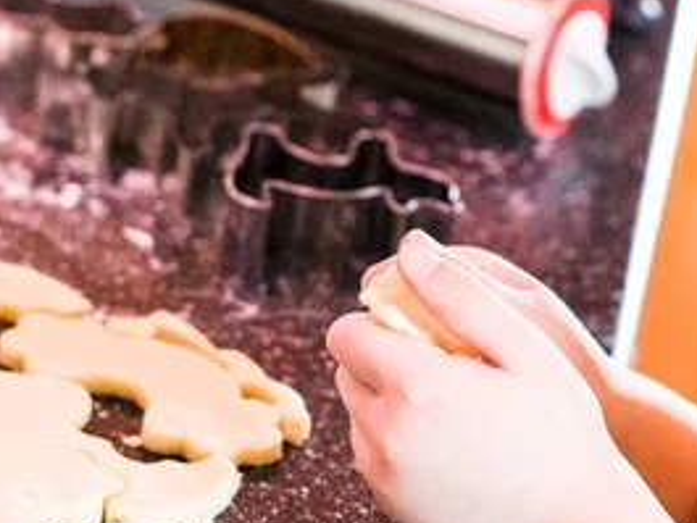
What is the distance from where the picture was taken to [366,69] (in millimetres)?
1247

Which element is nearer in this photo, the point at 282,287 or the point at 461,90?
the point at 282,287

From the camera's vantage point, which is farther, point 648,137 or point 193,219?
point 648,137

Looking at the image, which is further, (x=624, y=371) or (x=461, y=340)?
(x=624, y=371)

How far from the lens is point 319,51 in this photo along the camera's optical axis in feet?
4.12

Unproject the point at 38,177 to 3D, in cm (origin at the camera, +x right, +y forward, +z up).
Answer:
(-16, 104, 4)

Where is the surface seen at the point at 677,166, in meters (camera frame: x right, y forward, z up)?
(0.21, 1.23, 0.06)

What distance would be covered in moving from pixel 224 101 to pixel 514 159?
0.18 metres

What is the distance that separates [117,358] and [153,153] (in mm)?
257

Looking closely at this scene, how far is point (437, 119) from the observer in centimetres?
123

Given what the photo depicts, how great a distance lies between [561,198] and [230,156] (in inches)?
8.0

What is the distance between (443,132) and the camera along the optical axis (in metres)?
1.21

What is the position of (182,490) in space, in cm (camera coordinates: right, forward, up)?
(-6, 75, -9)

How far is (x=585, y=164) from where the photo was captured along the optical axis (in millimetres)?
1194

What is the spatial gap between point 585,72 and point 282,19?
0.19 meters

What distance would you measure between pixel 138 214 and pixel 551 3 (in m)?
0.31

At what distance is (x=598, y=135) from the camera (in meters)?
1.24

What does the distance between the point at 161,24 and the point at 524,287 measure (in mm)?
455

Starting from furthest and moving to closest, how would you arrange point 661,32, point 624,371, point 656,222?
point 661,32 > point 656,222 > point 624,371

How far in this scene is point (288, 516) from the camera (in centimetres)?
77

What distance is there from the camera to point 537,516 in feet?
2.20

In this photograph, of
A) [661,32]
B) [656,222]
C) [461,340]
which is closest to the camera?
[461,340]

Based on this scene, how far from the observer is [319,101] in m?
1.20
